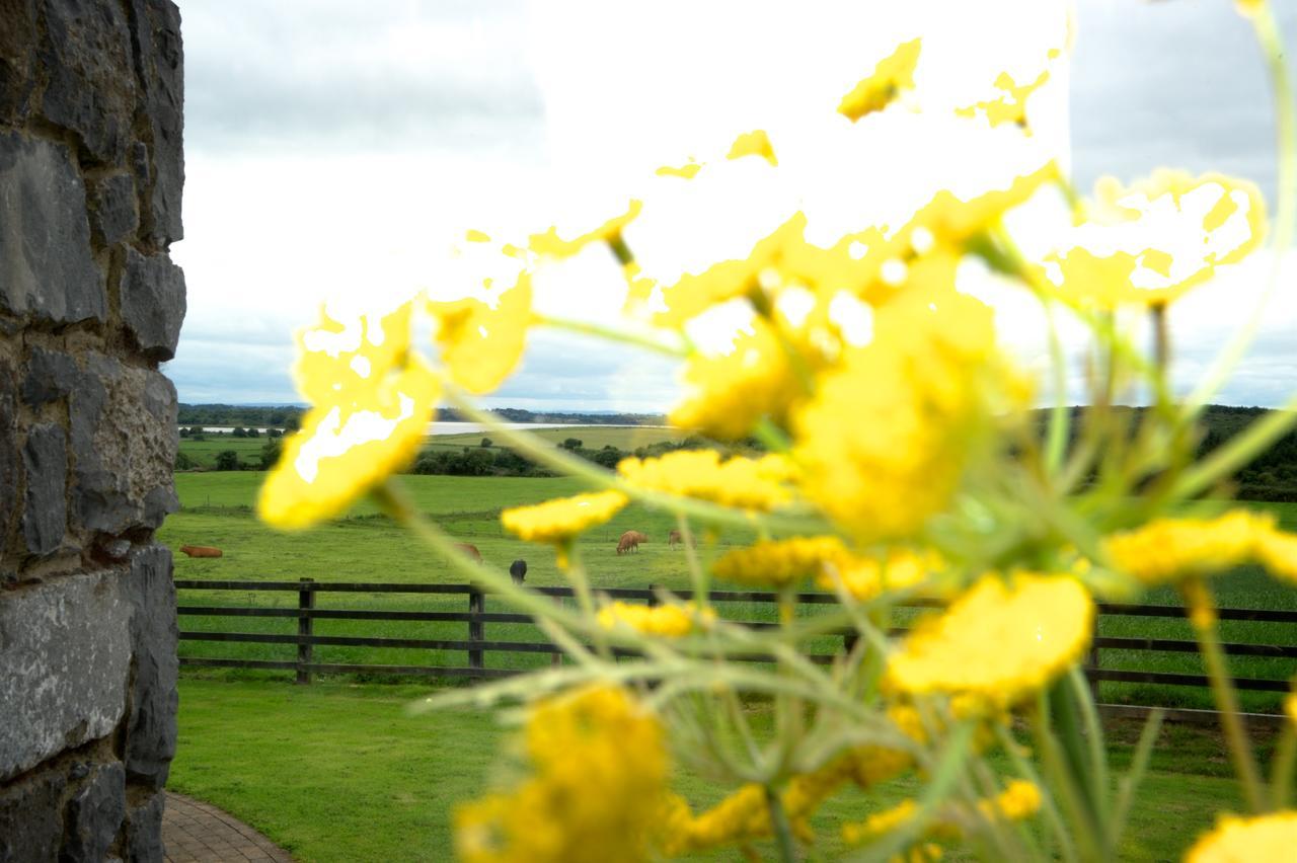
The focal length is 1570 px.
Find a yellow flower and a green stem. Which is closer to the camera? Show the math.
Yellow flower: pixel (902, 412), depth ≈ 28.9 cm
Green stem: pixel (1223, 690), depth ≈ 33.9 cm
Comparison: 28.9 < 33.9
Closer: yellow flower
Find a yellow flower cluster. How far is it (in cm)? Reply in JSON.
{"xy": [351, 417], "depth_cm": 33.9}
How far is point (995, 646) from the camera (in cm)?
30.4
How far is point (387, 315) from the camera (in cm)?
35.1
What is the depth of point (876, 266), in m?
0.33
